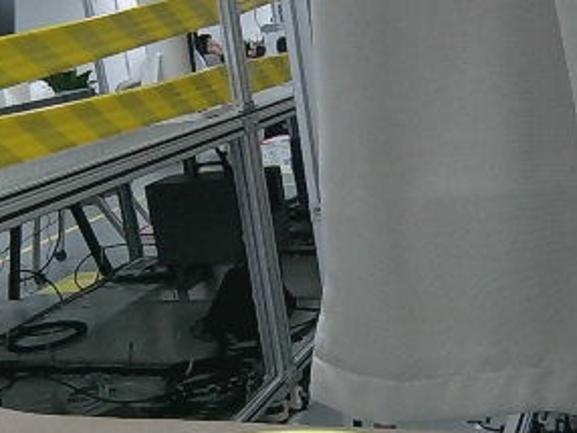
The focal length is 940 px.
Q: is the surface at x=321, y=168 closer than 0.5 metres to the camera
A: no
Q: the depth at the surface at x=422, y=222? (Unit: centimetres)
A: 93.9 centimetres
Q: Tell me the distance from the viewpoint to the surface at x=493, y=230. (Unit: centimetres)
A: 92.1 centimetres
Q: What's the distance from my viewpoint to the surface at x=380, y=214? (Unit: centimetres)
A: 93.6 centimetres
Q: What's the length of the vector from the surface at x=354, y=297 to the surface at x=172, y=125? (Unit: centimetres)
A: 113.8 centimetres
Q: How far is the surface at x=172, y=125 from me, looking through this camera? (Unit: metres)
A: 2.010 metres
